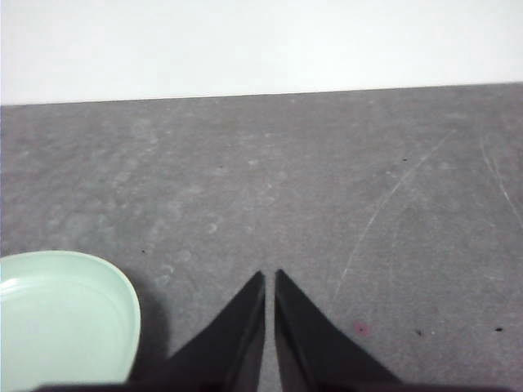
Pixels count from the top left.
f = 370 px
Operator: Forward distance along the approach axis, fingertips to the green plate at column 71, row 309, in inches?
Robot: Around 4.7 in to go.
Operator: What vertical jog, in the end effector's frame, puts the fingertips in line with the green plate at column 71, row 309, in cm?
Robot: It's 10.5 cm down in the gripper's frame.
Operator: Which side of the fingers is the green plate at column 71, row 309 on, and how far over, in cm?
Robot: 14.5 cm left or so.
